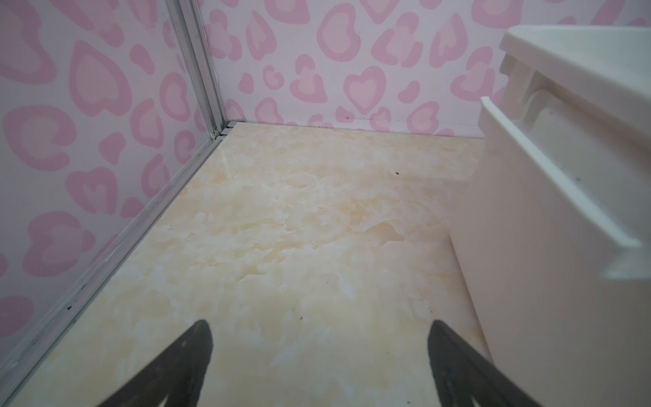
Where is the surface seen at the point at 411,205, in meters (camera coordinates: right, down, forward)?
(0.118, 0.002, 0.284)

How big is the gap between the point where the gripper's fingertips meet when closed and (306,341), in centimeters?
10.1

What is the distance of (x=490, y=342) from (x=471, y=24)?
39.0cm

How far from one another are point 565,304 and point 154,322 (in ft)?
0.881

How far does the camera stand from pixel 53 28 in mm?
223

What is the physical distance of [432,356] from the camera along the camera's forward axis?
0.295ft

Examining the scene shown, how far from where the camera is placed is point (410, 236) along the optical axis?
250mm

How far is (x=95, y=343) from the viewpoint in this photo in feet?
0.590

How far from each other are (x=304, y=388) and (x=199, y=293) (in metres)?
0.118

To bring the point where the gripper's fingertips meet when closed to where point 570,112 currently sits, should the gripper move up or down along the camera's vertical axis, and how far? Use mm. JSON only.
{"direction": "up", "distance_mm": 88}

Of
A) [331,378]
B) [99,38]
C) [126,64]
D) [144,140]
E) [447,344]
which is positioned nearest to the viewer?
[447,344]

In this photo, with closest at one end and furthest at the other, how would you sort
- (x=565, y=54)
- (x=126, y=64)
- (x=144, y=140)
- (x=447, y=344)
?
(x=447, y=344), (x=565, y=54), (x=126, y=64), (x=144, y=140)

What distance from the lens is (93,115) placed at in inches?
10.42

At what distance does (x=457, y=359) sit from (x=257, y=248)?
0.199 metres

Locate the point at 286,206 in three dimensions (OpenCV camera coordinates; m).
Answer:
(-0.038, 0.004, 0.283)

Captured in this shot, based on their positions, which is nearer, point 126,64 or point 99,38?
point 99,38

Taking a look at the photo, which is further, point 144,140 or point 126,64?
point 144,140

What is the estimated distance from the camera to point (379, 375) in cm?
16.5

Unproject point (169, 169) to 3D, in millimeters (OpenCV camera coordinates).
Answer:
(-248, -53, 383)

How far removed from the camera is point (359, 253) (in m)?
0.236

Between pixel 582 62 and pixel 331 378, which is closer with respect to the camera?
pixel 582 62

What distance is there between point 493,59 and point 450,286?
34.8cm

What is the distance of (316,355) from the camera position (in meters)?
0.174

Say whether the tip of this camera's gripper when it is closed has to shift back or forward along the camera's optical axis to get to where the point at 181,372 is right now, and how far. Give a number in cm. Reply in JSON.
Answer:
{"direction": "back", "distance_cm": 1.9}

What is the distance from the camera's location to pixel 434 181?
1.031ft

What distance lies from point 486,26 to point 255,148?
38.4 cm

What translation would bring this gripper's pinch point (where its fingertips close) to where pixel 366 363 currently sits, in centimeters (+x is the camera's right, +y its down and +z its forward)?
(3.8, 6.1, 7.6)
